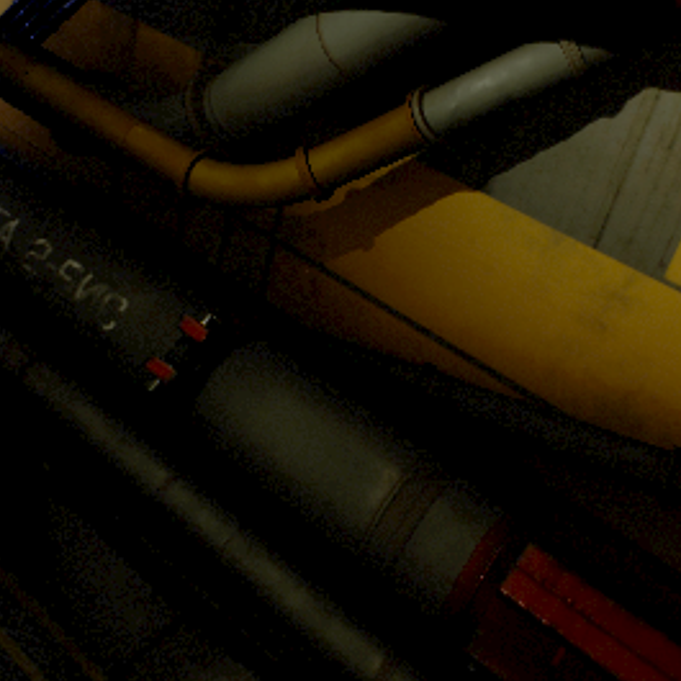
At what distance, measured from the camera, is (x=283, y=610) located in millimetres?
4344

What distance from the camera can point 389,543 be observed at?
4352 mm

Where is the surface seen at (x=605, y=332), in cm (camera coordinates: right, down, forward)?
(147, -7, 455)

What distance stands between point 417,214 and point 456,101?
1284 millimetres

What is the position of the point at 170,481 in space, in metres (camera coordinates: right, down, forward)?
(-0.92, 0.73, 4.71)

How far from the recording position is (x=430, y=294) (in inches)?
204

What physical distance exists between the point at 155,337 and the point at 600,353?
103 inches

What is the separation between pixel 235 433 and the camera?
479cm

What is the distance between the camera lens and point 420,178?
4.89 m

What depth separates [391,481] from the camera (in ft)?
14.6

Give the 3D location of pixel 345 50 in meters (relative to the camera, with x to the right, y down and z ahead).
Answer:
(0.03, -1.49, 4.00)

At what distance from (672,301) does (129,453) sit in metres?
3.07

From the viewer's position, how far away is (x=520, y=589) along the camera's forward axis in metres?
4.04

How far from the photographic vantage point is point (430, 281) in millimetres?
5134

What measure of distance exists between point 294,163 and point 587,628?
264 cm

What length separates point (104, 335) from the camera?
525cm
